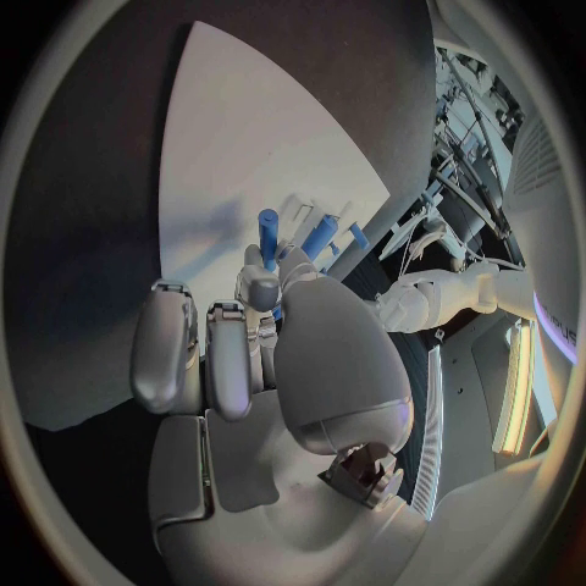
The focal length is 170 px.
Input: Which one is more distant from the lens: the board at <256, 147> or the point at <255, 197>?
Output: point at <255, 197>
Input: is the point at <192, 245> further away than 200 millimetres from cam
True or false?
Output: false
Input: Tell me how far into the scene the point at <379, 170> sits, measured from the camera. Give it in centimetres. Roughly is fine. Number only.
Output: 20
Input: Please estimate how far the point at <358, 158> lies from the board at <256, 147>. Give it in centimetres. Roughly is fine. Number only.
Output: 13
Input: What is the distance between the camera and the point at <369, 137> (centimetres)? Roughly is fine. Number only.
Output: 14
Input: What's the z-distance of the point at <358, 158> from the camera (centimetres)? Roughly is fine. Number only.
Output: 15
